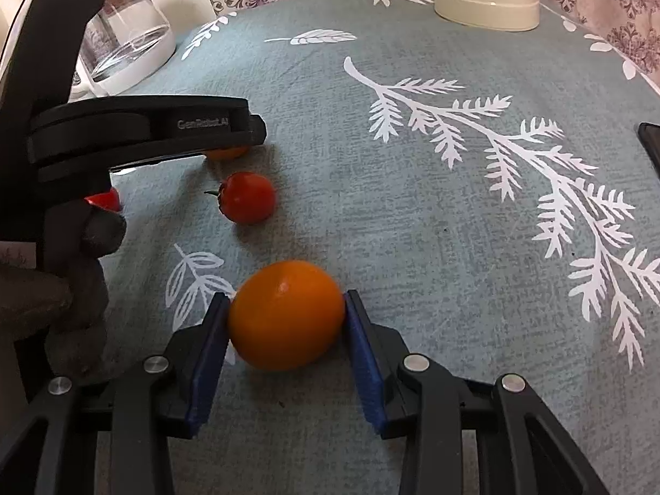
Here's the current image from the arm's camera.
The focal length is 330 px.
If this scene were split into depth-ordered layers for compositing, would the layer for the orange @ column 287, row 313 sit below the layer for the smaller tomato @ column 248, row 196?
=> no
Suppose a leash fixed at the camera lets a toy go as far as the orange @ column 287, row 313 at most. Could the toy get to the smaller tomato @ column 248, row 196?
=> no
